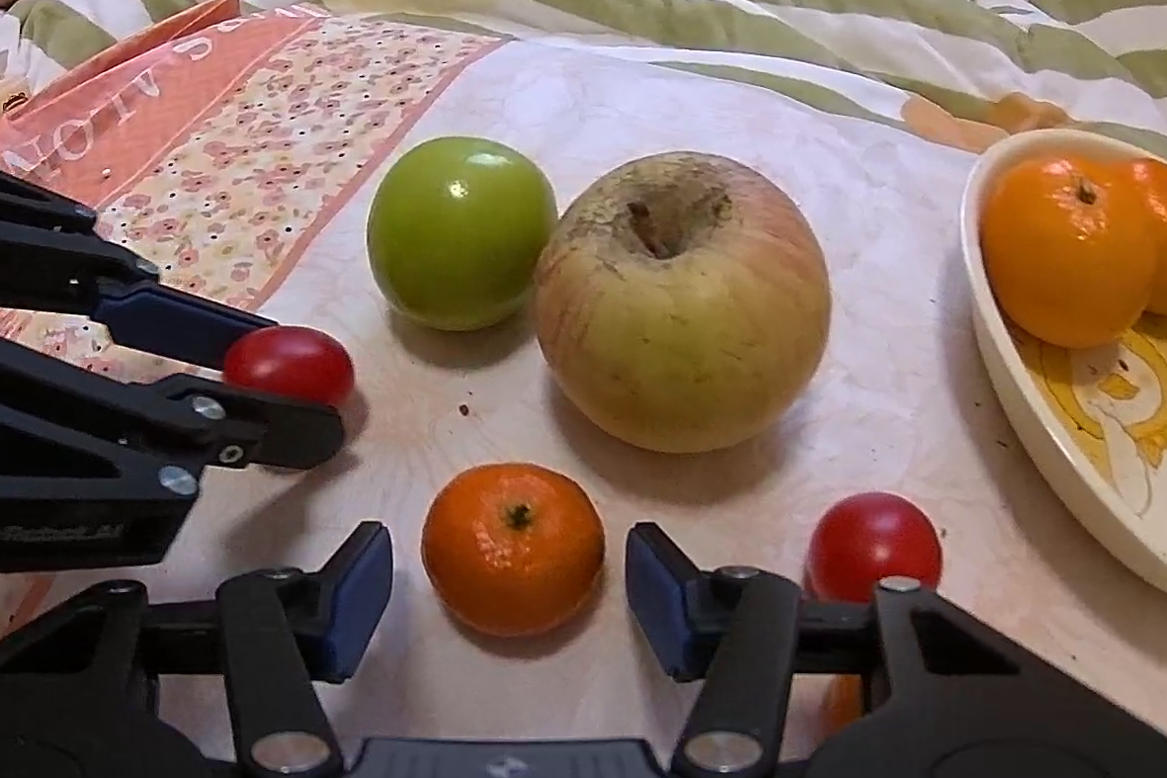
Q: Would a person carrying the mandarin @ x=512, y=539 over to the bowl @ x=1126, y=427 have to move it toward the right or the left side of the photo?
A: right
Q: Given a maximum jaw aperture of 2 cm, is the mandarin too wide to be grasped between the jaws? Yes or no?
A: yes
